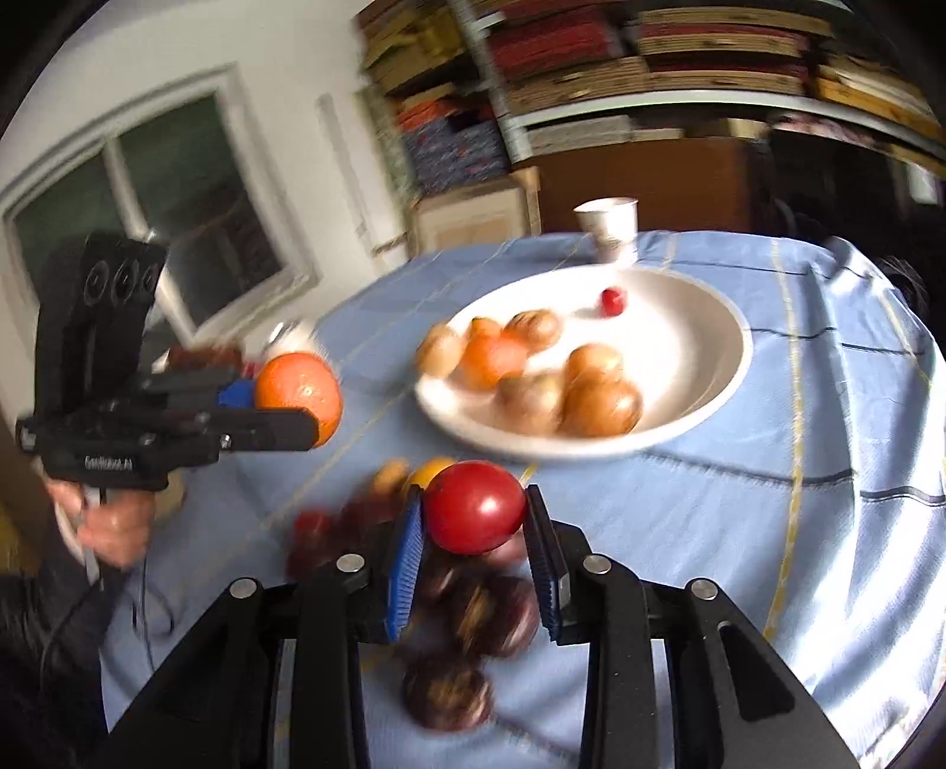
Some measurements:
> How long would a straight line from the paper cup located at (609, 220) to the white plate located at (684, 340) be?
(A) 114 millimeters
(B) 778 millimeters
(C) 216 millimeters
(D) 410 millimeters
C
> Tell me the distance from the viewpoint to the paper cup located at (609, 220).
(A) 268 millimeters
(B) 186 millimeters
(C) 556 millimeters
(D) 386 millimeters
D
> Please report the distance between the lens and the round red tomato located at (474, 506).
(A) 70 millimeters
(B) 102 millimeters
B
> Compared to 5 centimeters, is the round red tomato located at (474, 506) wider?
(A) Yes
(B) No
B
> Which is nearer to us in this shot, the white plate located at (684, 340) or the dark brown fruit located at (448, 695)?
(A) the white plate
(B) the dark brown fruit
B
